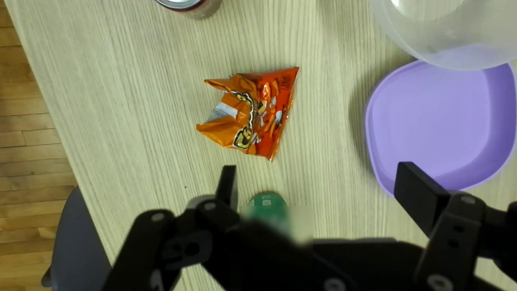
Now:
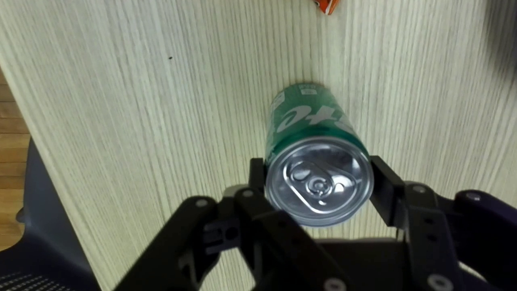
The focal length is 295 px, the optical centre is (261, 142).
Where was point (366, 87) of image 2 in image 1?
[299, 192]
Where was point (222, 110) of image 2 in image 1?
hidden
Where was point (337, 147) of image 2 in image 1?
hidden
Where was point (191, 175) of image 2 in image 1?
hidden
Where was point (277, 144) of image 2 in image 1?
hidden
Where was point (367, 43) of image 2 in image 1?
[295, 171]
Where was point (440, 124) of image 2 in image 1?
[345, 207]
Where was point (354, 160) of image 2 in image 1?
hidden
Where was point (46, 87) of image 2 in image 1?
[111, 208]
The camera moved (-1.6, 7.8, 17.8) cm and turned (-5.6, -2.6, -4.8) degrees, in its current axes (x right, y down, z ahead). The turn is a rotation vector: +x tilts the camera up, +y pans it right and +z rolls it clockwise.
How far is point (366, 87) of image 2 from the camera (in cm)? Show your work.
In image 1: (299, 192)
Lens distortion: small
Without the rotation = (299, 192) rotated by (5.6, 2.6, 4.8) degrees = (309, 167)
Parallax in y = 167 − 87 = 80 px
Pixels from centre = 167 − 142 = 25 px
Depth = (focal length × move down − pixels from centre × move ahead) ÷ parallax = (295 × 7.8 − 25 × 17.8) ÷ 80 = (2301 − 445) ÷ 80 = 1856 ÷ 80 = 23.2 cm
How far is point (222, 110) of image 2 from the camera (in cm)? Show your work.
In image 1: hidden, so can't triangulate
Estimated depth ≈ 24.3 cm
